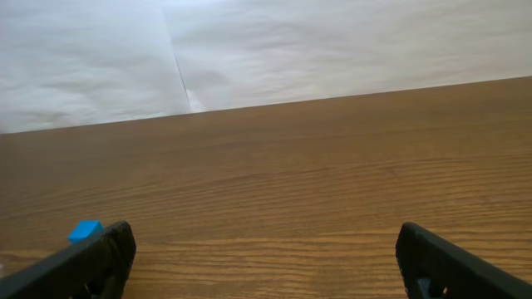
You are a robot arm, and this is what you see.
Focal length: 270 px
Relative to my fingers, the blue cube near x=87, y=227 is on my left.
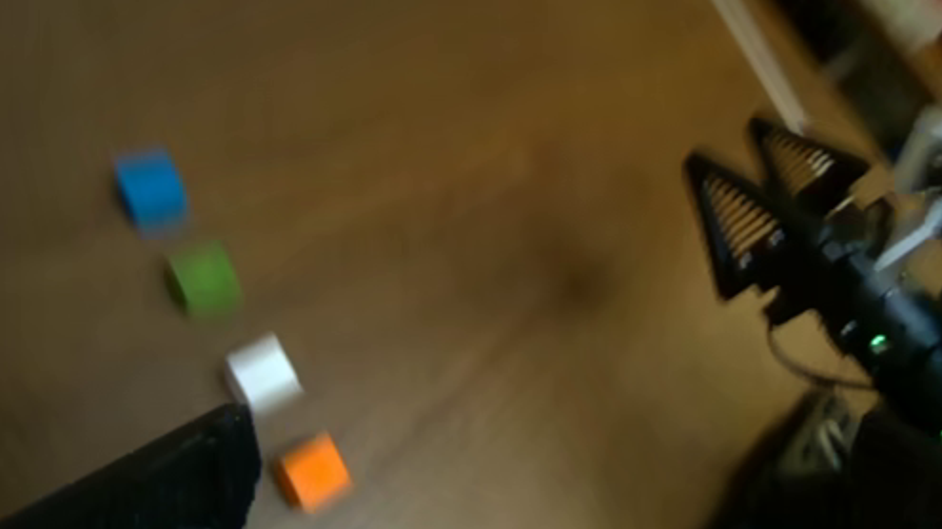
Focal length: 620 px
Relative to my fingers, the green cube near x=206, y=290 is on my left.
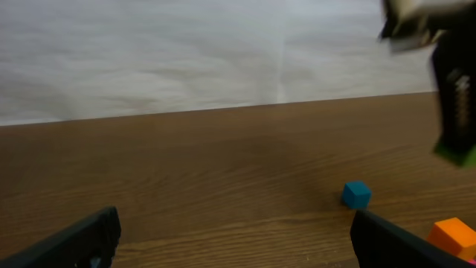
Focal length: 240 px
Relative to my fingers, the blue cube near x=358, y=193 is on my right.
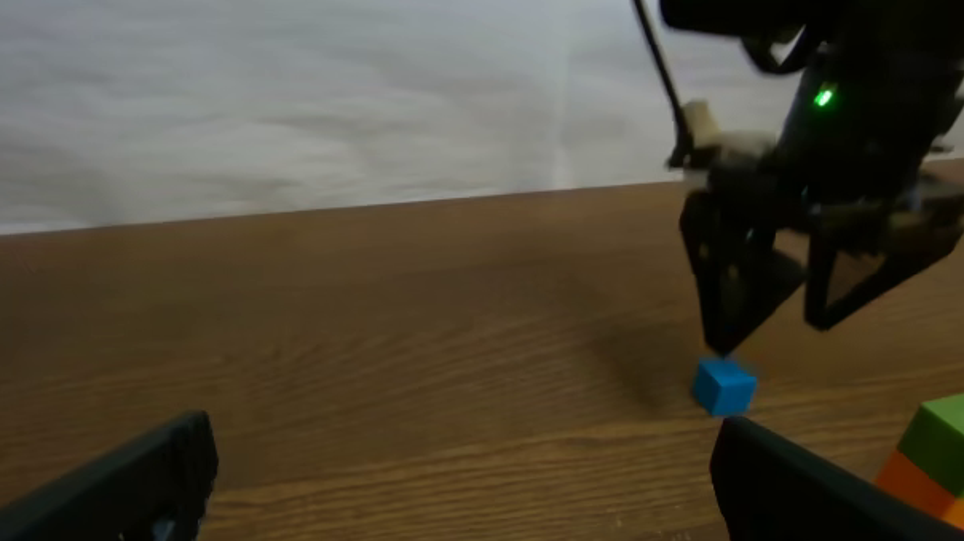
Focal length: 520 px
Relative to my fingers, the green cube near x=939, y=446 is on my right.
